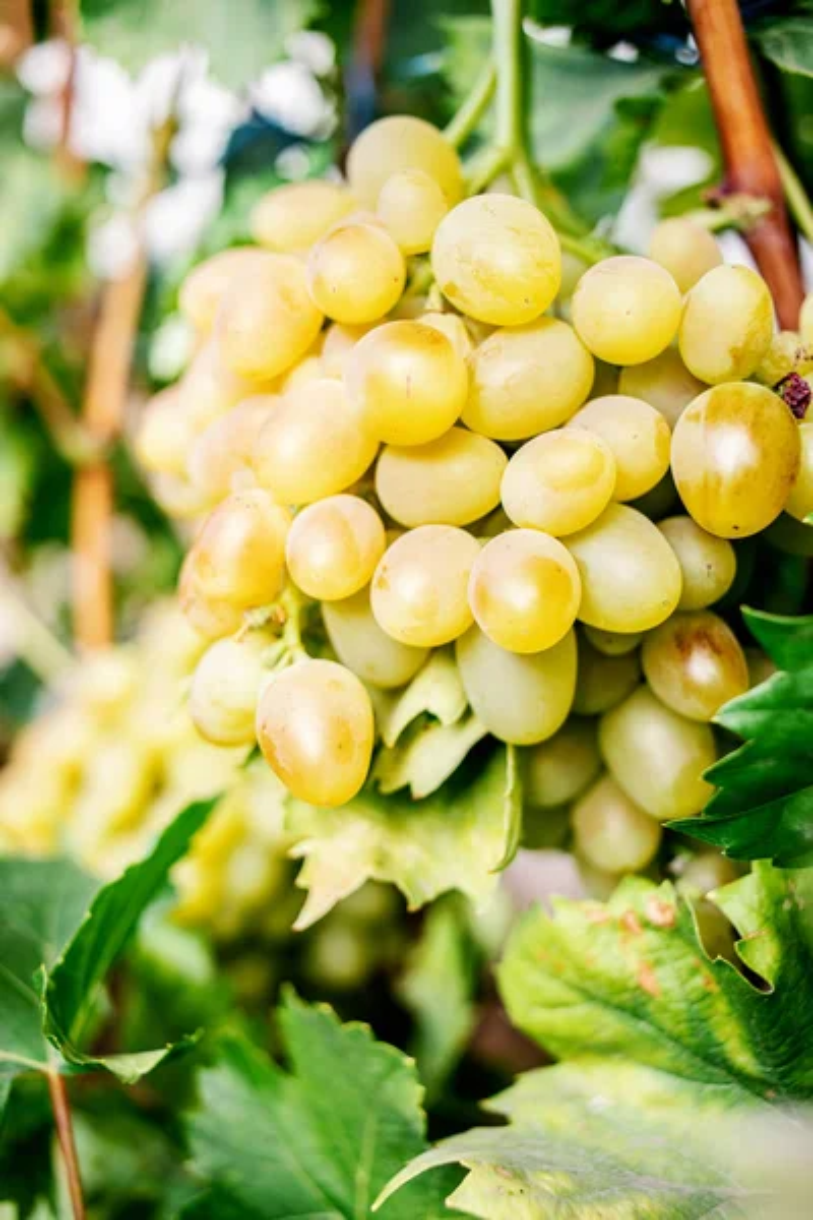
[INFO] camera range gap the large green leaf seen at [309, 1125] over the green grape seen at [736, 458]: 6.4 centimeters
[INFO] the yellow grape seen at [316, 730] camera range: 27.1 centimeters
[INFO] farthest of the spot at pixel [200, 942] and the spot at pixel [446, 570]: the spot at pixel [200, 942]
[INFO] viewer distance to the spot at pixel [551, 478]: 26.6 centimeters
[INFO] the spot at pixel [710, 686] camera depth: 27.3 centimeters
